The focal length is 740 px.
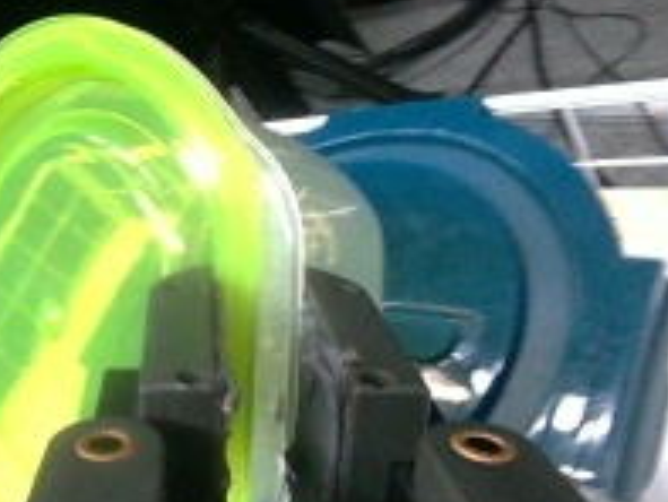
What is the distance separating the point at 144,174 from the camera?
132mm

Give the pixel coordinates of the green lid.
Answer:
(55, 249)

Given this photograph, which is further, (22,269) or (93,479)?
(22,269)

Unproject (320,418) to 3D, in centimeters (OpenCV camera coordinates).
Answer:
(-0.2, 1.9, 8.3)

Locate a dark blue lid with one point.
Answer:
(510,283)

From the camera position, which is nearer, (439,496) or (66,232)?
(439,496)

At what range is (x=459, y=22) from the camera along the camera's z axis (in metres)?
1.781

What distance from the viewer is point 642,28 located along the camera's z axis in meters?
1.553

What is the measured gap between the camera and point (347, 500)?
0.255 feet

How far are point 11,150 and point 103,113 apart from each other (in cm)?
3.3

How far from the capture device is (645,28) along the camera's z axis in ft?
5.089

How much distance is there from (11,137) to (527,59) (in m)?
1.584

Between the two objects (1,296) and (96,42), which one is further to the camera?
(1,296)

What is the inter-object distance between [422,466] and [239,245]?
1.84 inches

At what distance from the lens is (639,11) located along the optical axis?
158.4 centimetres

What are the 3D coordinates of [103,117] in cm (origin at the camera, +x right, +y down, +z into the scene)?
(-4.5, -2.7, 14.1)

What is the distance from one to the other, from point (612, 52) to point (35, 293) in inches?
61.06

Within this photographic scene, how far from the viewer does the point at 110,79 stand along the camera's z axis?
139mm

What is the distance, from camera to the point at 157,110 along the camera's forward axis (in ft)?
0.417
